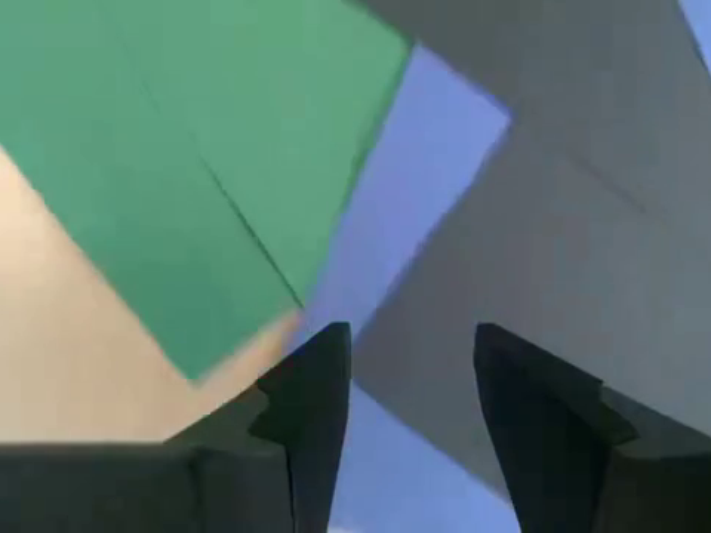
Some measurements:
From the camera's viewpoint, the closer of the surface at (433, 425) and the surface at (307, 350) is the surface at (307, 350).
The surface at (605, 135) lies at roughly 181 mm from the camera.
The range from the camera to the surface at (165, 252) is 122 mm.
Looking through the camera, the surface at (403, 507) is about 144 mm away.
